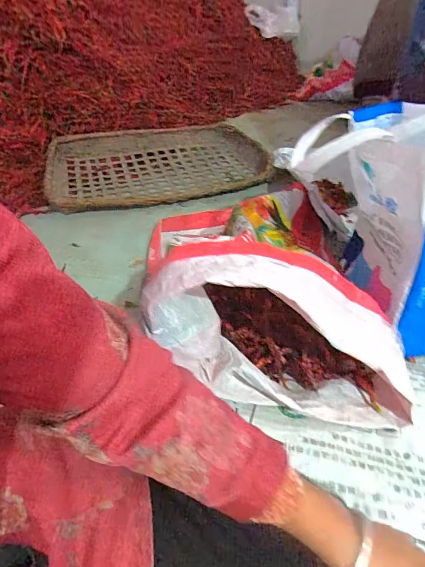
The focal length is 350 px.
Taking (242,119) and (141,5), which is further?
(141,5)

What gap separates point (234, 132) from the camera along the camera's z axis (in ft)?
4.51

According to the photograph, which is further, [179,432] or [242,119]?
[242,119]

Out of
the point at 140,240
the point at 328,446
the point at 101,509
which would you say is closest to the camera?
the point at 101,509

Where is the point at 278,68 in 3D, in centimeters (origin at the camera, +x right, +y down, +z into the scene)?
(42.1, -137.8, 223.1)

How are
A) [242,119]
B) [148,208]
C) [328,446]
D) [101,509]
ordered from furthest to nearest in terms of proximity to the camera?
[242,119]
[148,208]
[328,446]
[101,509]

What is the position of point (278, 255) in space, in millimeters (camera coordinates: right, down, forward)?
(75, -32, 395)

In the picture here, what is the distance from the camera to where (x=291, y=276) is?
1.270ft

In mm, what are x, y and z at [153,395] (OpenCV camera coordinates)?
(-47, 90, 278)

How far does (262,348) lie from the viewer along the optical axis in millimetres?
573

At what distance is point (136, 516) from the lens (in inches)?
12.21

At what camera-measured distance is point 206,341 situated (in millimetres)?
511

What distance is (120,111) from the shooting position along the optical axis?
1.44 m

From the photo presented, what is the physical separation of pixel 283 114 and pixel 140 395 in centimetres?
211.7

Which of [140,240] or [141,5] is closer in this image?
[140,240]

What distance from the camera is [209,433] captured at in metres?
0.29

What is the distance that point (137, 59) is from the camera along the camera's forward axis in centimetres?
155.0

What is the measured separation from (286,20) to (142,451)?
9.115 feet

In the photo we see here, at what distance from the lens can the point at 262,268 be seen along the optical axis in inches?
14.86

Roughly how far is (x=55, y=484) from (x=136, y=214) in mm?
904

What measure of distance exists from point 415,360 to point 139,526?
49.8cm

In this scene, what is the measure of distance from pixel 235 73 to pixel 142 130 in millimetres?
1209

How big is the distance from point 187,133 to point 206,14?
1.20 meters
